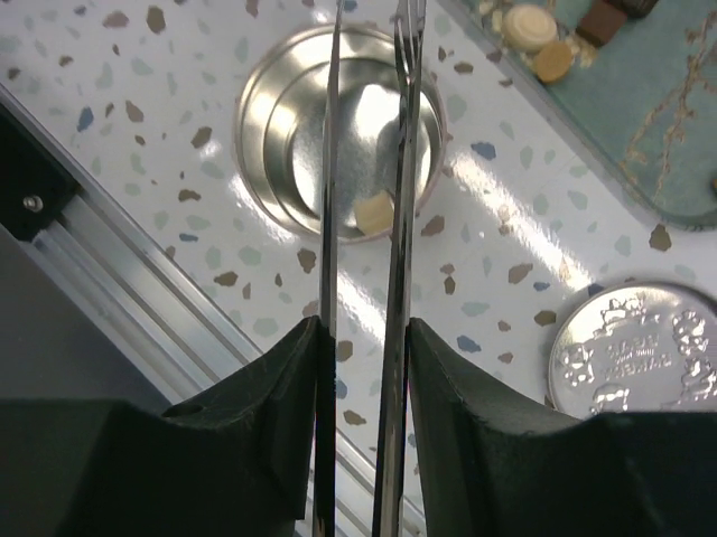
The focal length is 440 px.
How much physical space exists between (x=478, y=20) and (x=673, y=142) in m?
0.160

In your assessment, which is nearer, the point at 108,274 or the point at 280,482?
the point at 280,482

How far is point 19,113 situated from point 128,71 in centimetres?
10.2

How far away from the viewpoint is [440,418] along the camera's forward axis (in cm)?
8.2

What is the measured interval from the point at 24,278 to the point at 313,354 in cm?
38.1

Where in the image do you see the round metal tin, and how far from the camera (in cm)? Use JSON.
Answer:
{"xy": [269, 134], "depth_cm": 32.5}

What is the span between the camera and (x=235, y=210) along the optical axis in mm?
350

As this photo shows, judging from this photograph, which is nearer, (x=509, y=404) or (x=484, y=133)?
(x=509, y=404)

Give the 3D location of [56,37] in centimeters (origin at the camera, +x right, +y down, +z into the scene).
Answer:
(-25.2, -19.3, 35.4)

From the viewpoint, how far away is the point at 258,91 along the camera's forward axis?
0.956 feet

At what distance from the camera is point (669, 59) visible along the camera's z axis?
29.5 centimetres

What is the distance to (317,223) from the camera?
1.107 ft

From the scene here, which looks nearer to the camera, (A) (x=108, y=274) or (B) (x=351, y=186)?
(B) (x=351, y=186)

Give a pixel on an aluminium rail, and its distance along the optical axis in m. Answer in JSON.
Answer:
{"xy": [101, 269], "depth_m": 0.367}

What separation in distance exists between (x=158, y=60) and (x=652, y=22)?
362 millimetres

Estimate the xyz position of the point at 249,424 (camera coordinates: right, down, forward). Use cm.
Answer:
(-1.6, 2.1, 6.1)

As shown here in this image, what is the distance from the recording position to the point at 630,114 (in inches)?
11.90

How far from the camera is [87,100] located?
35.6 centimetres

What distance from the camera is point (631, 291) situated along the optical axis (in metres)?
0.318
